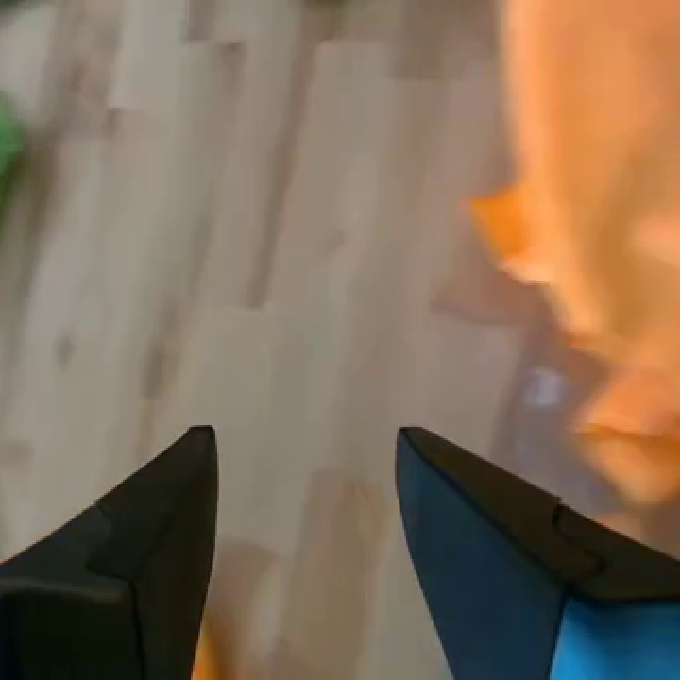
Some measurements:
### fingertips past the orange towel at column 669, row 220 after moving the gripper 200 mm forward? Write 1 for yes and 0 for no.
1

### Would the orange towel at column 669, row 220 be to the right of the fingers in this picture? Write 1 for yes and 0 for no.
1

